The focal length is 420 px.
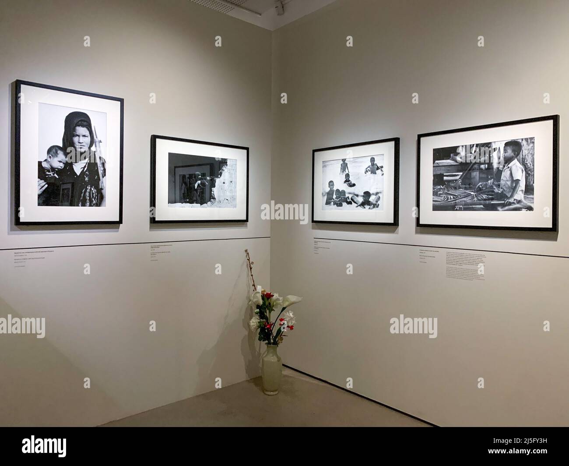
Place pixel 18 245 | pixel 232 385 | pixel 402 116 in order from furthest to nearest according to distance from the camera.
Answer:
pixel 232 385 → pixel 402 116 → pixel 18 245

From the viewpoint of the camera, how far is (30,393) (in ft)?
7.99

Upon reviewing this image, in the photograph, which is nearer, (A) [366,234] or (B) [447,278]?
(B) [447,278]

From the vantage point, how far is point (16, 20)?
7.72ft

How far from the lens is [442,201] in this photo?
2.56 metres

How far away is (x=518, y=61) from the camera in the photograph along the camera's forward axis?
7.39 feet

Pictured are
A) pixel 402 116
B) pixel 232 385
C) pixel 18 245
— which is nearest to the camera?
pixel 18 245

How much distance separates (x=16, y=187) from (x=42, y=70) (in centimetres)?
70

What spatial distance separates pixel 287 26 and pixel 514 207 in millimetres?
2414

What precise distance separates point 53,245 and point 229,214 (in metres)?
1.28

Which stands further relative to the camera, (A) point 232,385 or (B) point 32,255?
(A) point 232,385

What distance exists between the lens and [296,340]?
3.59 meters

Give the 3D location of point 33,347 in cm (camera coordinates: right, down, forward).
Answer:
(-147, 67, 244)

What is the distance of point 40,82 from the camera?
243 centimetres

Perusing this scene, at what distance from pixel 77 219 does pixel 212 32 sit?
69.2 inches

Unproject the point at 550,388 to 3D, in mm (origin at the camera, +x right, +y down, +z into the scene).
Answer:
(1377, 802, 2154)

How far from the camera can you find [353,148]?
308 cm

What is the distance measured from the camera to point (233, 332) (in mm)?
3428

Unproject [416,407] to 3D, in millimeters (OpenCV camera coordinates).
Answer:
(868, 1147, 2740)

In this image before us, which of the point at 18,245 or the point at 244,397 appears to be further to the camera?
the point at 244,397

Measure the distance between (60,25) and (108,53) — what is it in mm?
298

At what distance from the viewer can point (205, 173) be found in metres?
3.19

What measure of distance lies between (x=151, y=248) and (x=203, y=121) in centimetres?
104
